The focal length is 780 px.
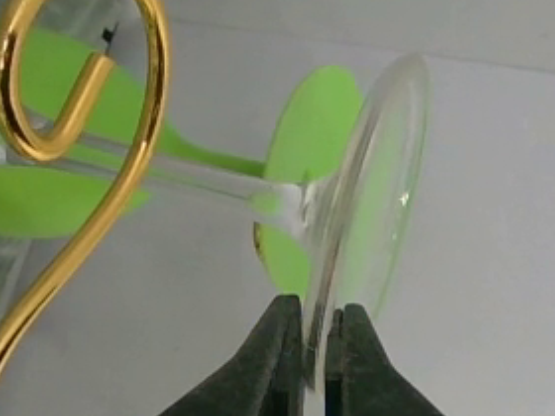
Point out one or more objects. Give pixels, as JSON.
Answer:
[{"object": "wine glass", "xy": [373, 193]}]

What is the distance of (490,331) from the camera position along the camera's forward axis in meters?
0.433

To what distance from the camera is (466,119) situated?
1.554ft

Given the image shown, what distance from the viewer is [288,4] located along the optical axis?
508 mm

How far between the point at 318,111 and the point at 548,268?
0.248m

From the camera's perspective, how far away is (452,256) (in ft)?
1.487

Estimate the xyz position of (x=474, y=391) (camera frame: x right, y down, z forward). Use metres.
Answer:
(0.111, 0.103, 0.427)

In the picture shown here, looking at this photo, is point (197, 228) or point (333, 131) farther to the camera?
point (197, 228)

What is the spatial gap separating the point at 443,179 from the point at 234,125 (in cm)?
15.0

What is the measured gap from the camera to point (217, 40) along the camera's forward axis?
561 millimetres

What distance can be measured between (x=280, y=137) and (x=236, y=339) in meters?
0.287

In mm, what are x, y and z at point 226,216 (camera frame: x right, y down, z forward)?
(-32, 6, 516)

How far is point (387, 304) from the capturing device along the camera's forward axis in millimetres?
460

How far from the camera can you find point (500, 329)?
431 mm

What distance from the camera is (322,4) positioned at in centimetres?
49.3

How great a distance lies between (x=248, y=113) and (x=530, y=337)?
237 mm
